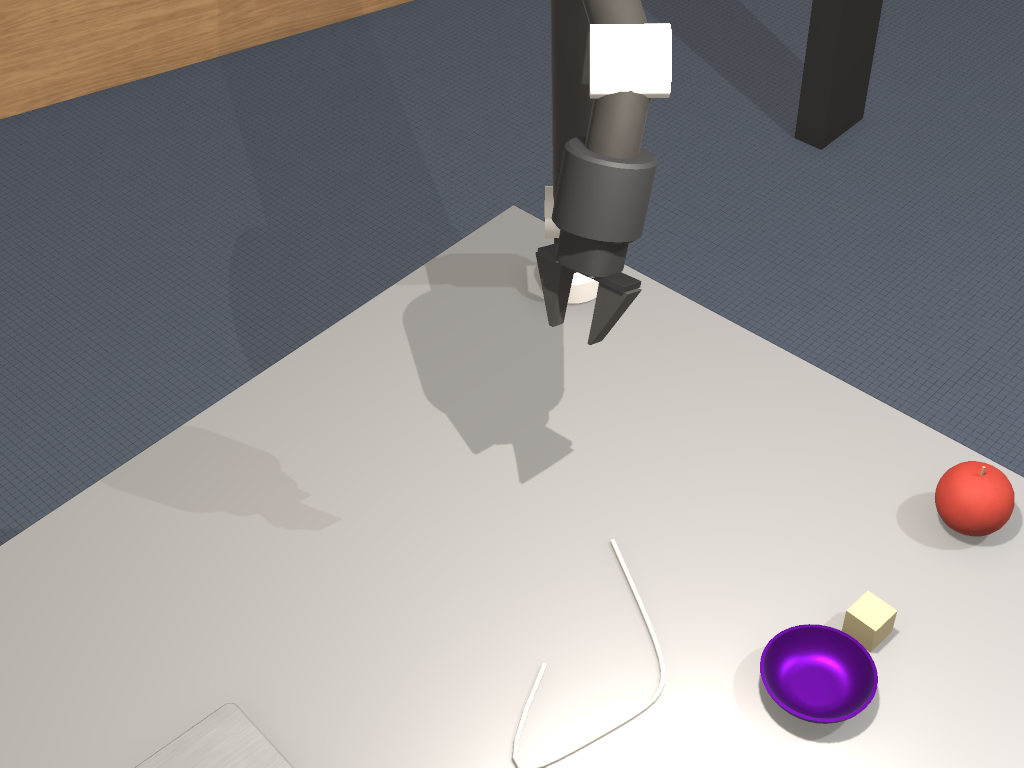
Question: How far apart are the bowl @ (818, 673) and the spot at pixel (982, 446) in real space, point to point?
Answer: 131.0cm

Question: how far away is the spot at pixel (634, 213) from the camera in this shot
Answer: 108.2cm

Question: depth of the bowl @ (818, 673)
Answer: 118.2cm

Question: What's the distance between the spot at pixel (910, 245) and the block @ (869, 620)?
Answer: 172.0cm

Question: Report the depth difference of the spot at pixel (982, 446) with respect to the block @ (869, 620).
Answer: 118.1cm

Question: Of the spot at pixel (910, 245) and the spot at pixel (873, 675), which one is farther from the camera?
Answer: the spot at pixel (910, 245)

